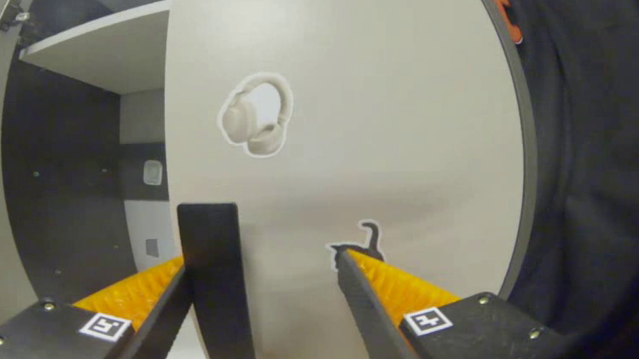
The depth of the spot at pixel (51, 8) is thirteen centimetres.
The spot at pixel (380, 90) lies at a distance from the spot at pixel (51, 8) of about thirty-six centimetres.
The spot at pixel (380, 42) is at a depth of fourteen centimetres.
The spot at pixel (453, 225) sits sixteen centimetres from the camera.
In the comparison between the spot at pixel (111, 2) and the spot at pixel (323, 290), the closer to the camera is the spot at pixel (323, 290).
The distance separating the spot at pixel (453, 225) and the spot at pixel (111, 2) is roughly fifty centimetres.
